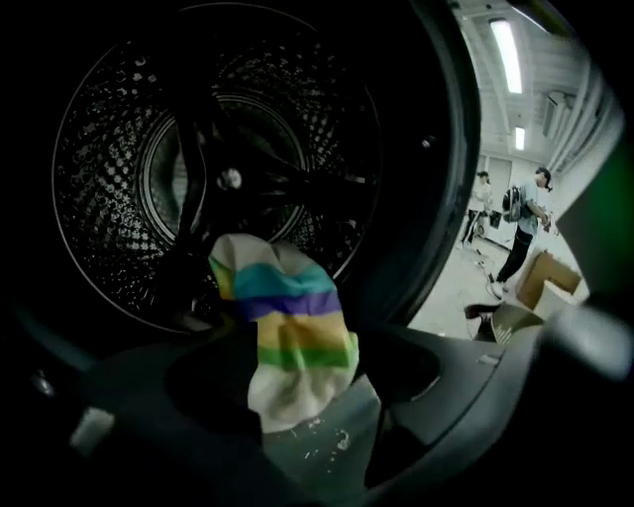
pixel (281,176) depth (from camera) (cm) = 45.2
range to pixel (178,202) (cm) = 31.6
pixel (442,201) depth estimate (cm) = 11.2
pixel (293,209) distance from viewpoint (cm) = 52.5
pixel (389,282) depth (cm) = 15.3
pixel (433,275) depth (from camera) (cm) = 18.1
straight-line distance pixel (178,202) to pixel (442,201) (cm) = 53.8
